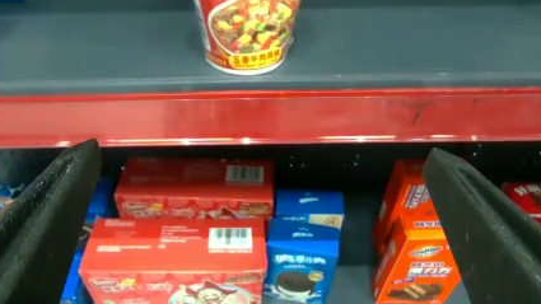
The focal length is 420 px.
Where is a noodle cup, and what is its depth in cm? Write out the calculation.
Location: (248, 5)
Endpoints: (197, 11), (297, 11)
Apparent span = 297 - 197 = 100 px
Actual span ~ 7.2 cm
Depth = focal length * actual span / apparent span = 420 * 7.2 / 100 = 30.2 cm
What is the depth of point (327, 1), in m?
0.418
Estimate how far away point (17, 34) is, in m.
0.381
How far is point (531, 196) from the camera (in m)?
0.547
